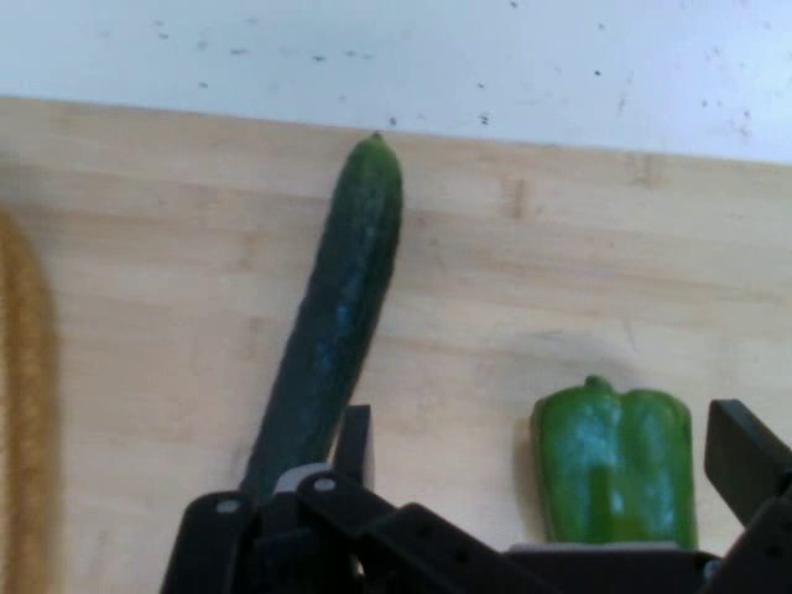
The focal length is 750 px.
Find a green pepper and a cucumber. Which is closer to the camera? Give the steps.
Green pepper: pixel (611, 452), depth ≈ 29.1 cm
Cucumber: pixel (331, 334), depth ≈ 34.8 cm
Compare the depths: 29.1 < 34.8
Answer: green pepper
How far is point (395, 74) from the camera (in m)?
0.441
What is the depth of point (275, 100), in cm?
45.0
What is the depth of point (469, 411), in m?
0.366
